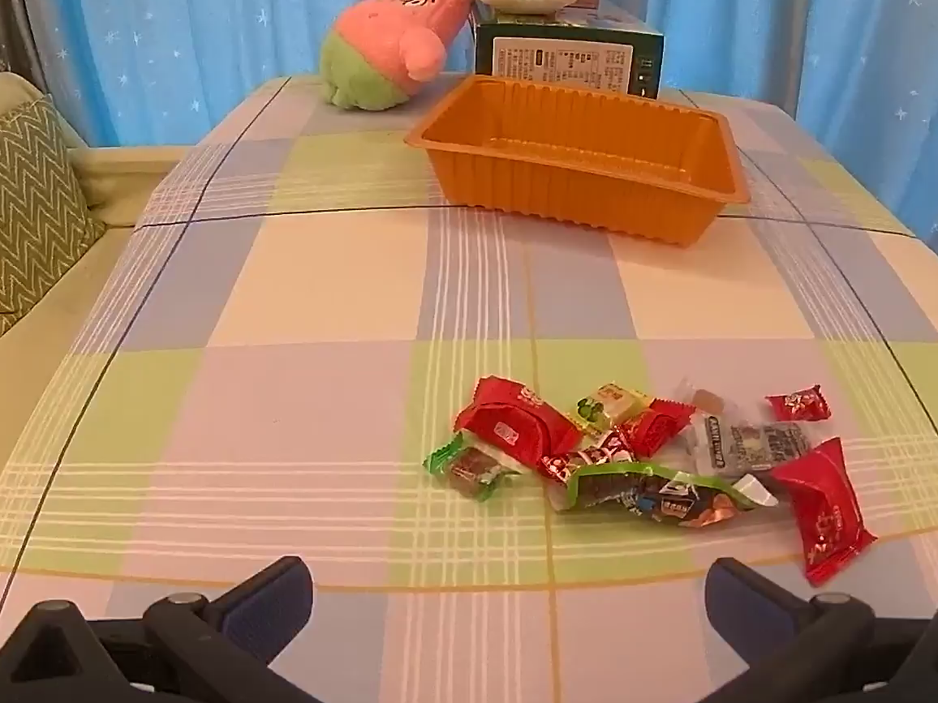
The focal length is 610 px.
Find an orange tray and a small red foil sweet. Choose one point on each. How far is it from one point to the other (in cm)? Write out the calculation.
Orange tray: at (573, 178), depth ≈ 43.6 cm
Small red foil sweet: at (505, 413), depth ≈ 32.3 cm
Gap in the image plane ≈ 18.6 cm
Depth gap = 43.6 − 32.3 = 11.3 cm
Total distance = √(gap in the image plane² + depth gap²) = √(18.6² + 11.3²) = 21.8 cm
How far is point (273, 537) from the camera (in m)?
0.289
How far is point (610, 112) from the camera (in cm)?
55.7
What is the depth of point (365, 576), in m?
0.278
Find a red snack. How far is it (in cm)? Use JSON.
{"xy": [825, 504], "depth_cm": 27.9}
